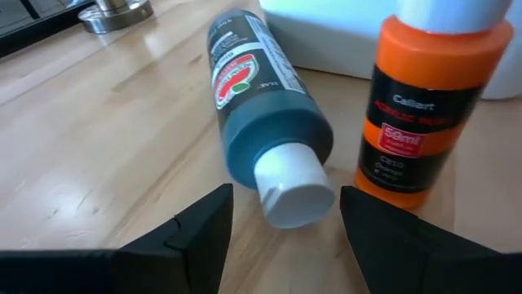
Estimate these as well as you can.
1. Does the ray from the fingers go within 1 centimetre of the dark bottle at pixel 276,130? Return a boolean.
False
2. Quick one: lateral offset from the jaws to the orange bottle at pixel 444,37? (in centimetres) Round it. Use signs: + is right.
4
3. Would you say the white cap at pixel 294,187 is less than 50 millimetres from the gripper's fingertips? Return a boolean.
True
